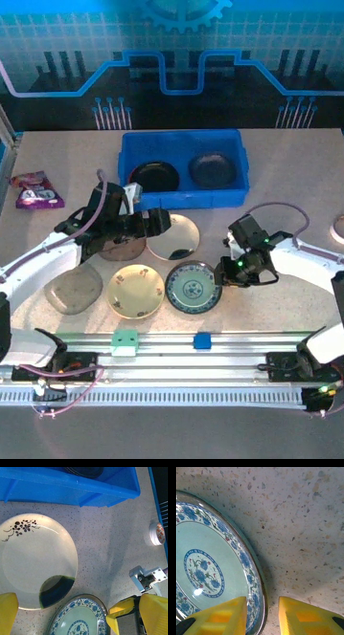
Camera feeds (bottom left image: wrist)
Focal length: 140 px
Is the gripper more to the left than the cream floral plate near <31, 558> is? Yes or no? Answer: No.
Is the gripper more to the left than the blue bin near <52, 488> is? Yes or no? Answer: No.
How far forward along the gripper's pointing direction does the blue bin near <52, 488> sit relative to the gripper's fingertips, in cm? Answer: About 14.2 centimeters, forward only.
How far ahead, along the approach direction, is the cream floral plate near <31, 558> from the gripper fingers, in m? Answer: 0.125 meters.
